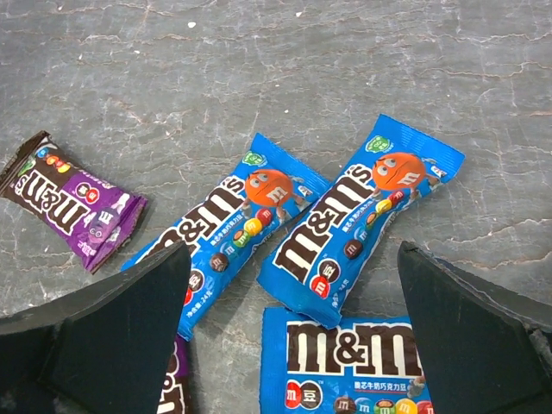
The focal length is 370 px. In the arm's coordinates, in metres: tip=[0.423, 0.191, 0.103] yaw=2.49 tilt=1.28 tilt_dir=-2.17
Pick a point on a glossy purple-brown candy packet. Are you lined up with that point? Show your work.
Glossy purple-brown candy packet: at (86, 209)
Where the gripper would land, going straight down: (313, 281)
Offset right in the picture ~ -0.161 m
Offset up in the picture ~ 0.057 m
Picture right, in the arm's axes = (cos(yaw), sin(yaw)) = (cos(2.49), sin(2.49)) = (-0.795, 0.606)
Picture up, in the arm's axes = (-sin(yaw), cos(yaw)) = (-0.606, -0.795)
Move = offset right * picture right + offset up * picture up = -0.161 * (-0.795, 0.606) + 0.057 * (-0.606, -0.795) = (0.093, -0.143) m
Goal = tip + move = (0.423, 0.191) + (0.093, -0.143) = (0.516, 0.048) m
Length of the move = sqrt(0.093**2 + (-0.143)**2) = 0.171 m
Lined up (within 0.02 m)? 0.171 >= 0.02, so no
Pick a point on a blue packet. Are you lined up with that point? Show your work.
Blue packet: at (404, 163)
Where the gripper would land, going straight down: (313, 281)
Offset right in the picture ~ 0.057 m
Offset up in the picture ~ 0.071 m
Picture right, in the arm's axes = (cos(yaw), sin(yaw)) = (cos(2.49), sin(2.49)) = (-0.795, 0.606)
Picture up, in the arm's axes = (-sin(yaw), cos(yaw)) = (-0.606, -0.795)
Move = offset right * picture right + offset up * picture up = 0.057 * (-0.795, 0.606) + 0.071 * (-0.606, -0.795) = (-0.088, -0.022) m
Goal = tip + move = (0.423, 0.191) + (-0.088, -0.022) = (0.335, 0.169) m
Length of the move = sqrt((-0.088)**2 + (-0.022)**2) = 0.091 m
Lined up (within 0.02 m)? 0.091 >= 0.02, so no
